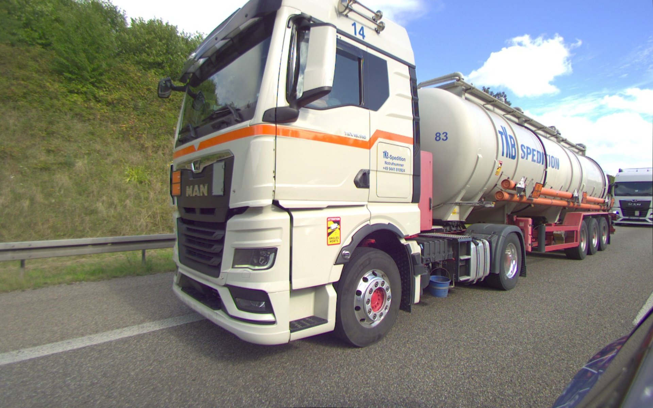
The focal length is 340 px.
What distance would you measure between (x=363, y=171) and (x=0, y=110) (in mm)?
16071

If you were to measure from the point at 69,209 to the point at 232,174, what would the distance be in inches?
380

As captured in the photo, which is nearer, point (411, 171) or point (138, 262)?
point (411, 171)

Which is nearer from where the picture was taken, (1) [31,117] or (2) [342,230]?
(2) [342,230]

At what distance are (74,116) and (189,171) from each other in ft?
48.3

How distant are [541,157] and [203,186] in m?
7.05

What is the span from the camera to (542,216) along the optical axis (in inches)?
406

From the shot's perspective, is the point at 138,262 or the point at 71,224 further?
the point at 71,224

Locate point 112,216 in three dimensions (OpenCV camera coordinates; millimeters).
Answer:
(-6554, 477, 10549)

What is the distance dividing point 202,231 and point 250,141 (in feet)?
4.54

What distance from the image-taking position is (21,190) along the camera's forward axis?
32.9ft

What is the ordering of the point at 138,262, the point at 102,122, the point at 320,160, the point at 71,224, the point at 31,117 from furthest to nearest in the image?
the point at 102,122 → the point at 31,117 → the point at 71,224 → the point at 138,262 → the point at 320,160

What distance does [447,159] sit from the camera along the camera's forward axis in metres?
5.44

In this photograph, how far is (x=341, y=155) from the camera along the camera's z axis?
321 centimetres

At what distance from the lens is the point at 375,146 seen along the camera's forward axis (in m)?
3.53

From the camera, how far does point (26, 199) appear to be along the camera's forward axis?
32.4ft

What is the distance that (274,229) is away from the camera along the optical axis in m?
2.83

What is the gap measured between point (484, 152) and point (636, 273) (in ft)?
15.7

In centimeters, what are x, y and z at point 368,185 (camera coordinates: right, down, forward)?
(47, -15, 346)

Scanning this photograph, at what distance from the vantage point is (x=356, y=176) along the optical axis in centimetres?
332

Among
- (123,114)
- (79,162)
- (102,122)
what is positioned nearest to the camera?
(79,162)

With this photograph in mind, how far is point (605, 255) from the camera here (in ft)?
30.9

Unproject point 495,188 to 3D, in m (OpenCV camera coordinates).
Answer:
(3.25, -0.21, 6.33)
